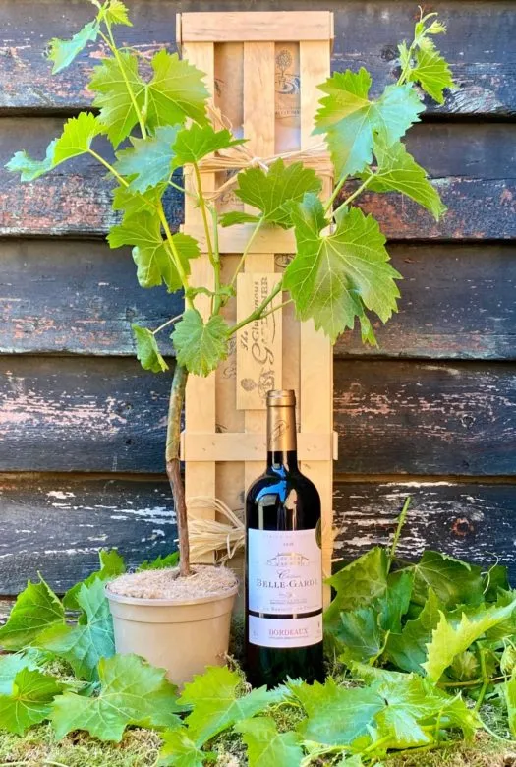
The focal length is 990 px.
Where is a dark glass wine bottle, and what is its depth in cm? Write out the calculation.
Position in the image: (281, 561)
Edge pixels: (284, 390), (284, 679)
Apparent size = 679 - 390 = 289 px
Real size ≈ 29.2 cm
Distance from the camera = focal length * real size / apparent size = 990 * 29.2 / 289 = 100.0 cm
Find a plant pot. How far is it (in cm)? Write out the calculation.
Position in the image: (174, 630)
Edge pixels: (113, 624), (228, 636)
Apparent size = sqrt((228 - 113)^2 + (636 - 624)^2) = 116 px
Real size ≈ 11.5 cm
Distance from the camera = focal length * real size / apparent size = 990 * 11.5 / 116 = 98.1 cm
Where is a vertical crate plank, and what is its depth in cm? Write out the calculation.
Position in the image: (315, 339)
Edge pixels: (312, 44), (327, 599)
Apparent size = sqrt((327 - 312)^2 + (599 - 44)^2) = 555 px
Real size ≈ 65.2 cm
Distance from the camera = focal length * real size / apparent size = 990 * 65.2 / 555 = 116.3 cm
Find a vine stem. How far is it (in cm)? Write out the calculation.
Position in the image: (177, 466)
Edge pixels: (177, 364), (183, 576)
Apparent size = sqrt((183 - 177)^2 + (576 - 364)^2) = 212 px
Real size ≈ 22.2 cm
Distance from the camera = focal length * real size / apparent size = 990 * 22.2 / 212 = 103.7 cm
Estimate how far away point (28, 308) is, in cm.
129.0
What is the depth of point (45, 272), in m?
1.30
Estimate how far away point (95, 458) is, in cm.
128.9
